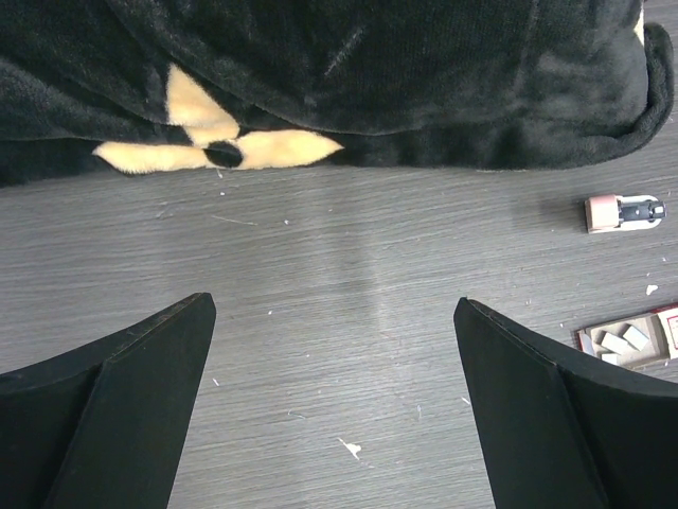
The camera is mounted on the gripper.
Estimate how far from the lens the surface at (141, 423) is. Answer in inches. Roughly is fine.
4
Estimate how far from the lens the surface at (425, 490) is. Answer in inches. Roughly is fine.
13
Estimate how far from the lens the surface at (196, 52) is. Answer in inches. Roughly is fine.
8
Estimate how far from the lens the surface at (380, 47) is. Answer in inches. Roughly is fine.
8
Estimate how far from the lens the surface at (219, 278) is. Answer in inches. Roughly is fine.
13
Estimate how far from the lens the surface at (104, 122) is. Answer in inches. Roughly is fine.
10
